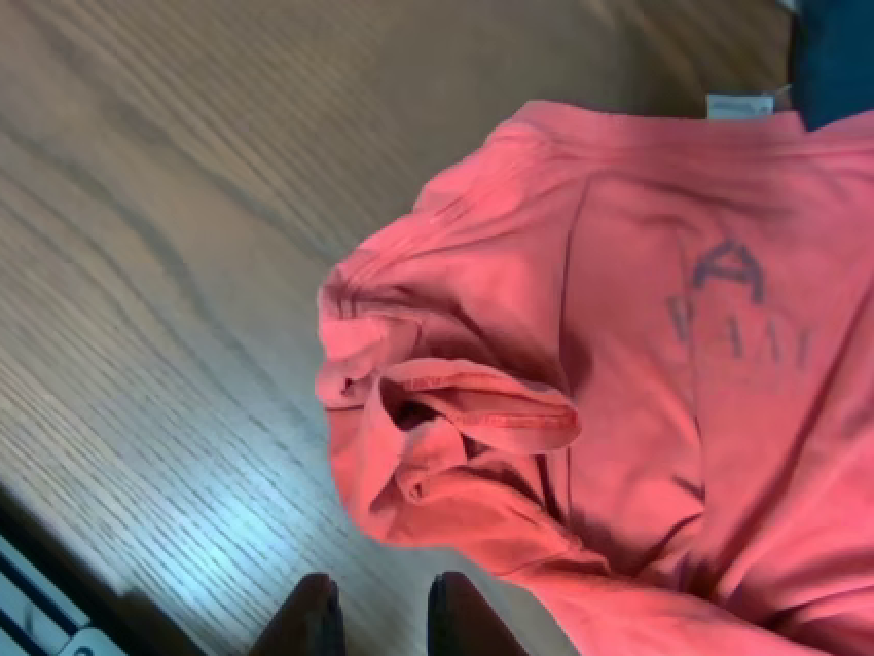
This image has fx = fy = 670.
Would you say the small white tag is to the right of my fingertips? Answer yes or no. yes
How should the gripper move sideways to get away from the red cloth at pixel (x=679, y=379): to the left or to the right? left
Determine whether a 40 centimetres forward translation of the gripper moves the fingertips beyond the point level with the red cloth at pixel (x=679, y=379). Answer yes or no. yes
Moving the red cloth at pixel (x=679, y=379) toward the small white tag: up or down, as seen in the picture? up
